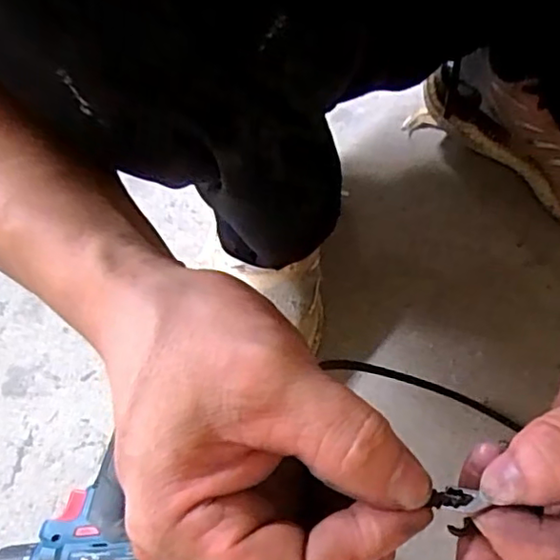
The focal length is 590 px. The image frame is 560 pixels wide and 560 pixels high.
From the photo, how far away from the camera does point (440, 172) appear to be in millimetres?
667

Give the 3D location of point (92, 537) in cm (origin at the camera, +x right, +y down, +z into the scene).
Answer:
(-12.8, 17.8, 38.5)

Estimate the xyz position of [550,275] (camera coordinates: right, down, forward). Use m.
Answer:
(0.256, 0.002, 0.560)

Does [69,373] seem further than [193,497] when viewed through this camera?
Yes

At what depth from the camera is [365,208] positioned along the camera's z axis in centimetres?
64.5

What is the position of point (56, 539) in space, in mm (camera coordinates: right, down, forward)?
(-154, 181, 391)

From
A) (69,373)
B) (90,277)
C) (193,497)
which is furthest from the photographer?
(69,373)

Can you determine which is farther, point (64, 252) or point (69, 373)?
point (69, 373)

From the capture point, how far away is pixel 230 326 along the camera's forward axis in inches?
6.96

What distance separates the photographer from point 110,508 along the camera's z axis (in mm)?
402

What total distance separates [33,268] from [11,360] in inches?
13.49

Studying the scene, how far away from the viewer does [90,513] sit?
0.404m

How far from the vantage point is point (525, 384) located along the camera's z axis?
1.593 feet

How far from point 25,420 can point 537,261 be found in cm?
48.3

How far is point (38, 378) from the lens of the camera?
523 mm

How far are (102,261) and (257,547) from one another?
4.31 inches

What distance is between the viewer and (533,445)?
0.157 metres

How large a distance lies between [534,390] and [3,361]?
0.459 m

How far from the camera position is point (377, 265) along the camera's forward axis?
59.3 cm

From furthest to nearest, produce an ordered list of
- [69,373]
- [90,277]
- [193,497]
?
[69,373] → [90,277] → [193,497]

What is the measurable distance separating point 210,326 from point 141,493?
5.3 centimetres

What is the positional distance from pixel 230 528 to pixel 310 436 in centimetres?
3.5
